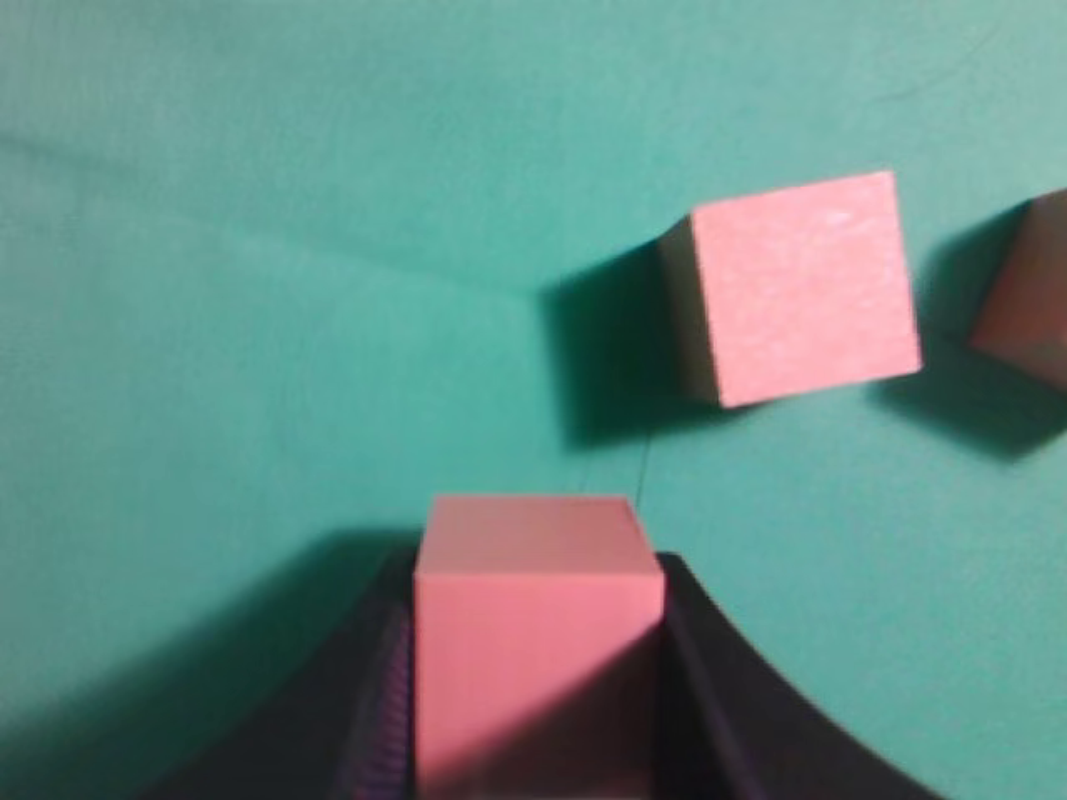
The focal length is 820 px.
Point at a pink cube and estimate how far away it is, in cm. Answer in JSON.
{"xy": [787, 279], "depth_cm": 12.4}
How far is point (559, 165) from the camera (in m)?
0.153
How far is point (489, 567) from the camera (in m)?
0.100
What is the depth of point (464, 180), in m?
0.153
